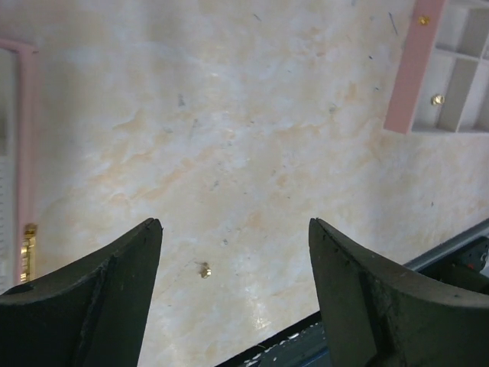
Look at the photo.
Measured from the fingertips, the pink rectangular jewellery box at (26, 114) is 5 inches away.
